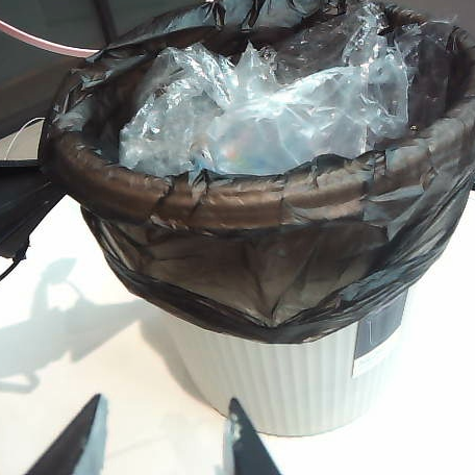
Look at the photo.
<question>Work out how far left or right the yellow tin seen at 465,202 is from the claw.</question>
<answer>I don't see the yellow tin anywhere in the frame.</answer>
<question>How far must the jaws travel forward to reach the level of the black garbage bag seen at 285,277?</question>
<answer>10.7 cm ahead.</answer>
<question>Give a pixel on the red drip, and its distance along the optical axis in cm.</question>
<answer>This photo doesn't show any red drip.</answer>
